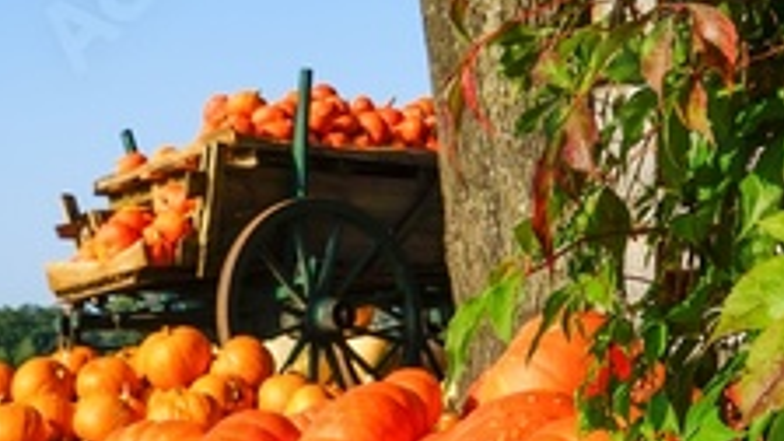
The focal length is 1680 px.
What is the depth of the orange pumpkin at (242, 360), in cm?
735.4
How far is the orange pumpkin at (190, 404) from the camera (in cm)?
657.4
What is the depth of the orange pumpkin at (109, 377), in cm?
757.4
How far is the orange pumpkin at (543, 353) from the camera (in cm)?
396.5
